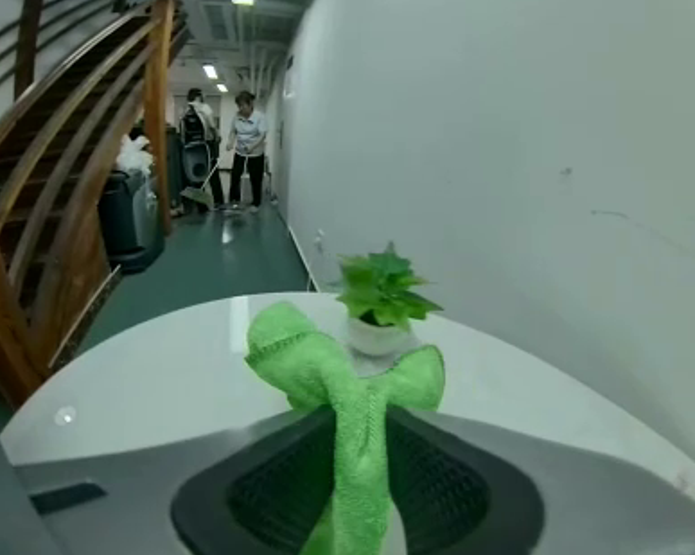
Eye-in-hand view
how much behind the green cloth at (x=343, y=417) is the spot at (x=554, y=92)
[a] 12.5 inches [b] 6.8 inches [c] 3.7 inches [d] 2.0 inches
[b] 6.8 inches

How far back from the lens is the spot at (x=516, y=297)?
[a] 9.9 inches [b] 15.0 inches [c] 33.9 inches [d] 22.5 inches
[b] 15.0 inches

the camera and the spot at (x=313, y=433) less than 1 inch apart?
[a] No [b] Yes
[a] No

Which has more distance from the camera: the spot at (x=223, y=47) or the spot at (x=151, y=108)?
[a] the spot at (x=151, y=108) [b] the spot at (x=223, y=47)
[b] the spot at (x=223, y=47)

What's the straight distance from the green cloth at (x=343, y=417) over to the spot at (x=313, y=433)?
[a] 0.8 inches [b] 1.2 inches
[a] 0.8 inches

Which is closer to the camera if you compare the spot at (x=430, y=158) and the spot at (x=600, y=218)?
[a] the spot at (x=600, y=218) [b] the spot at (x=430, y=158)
[a] the spot at (x=600, y=218)

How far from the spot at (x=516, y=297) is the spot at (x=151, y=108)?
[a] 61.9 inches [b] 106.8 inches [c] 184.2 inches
[b] 106.8 inches

